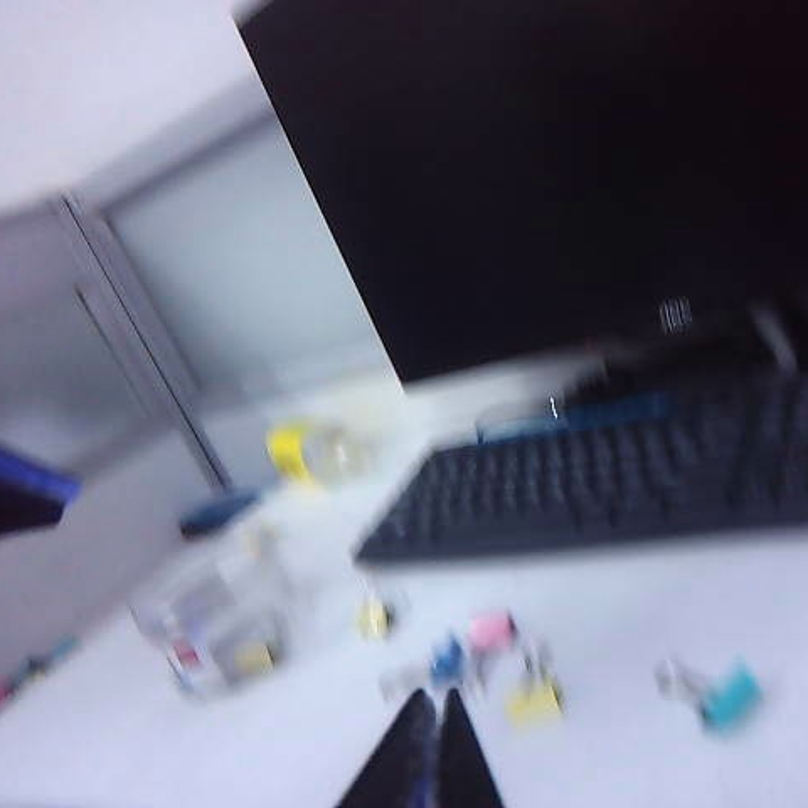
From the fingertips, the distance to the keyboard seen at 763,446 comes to 39.1 cm.
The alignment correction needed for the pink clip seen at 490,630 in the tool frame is 0.9 cm left and 25.1 cm down.
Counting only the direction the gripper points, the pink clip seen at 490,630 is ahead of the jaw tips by 23.5 cm.
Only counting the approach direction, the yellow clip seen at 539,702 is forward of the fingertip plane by 17.6 cm.
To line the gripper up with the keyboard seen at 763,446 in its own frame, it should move 15.0 cm right and 17.9 cm down.
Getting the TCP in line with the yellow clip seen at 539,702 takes 1.8 cm right and 23.3 cm down.
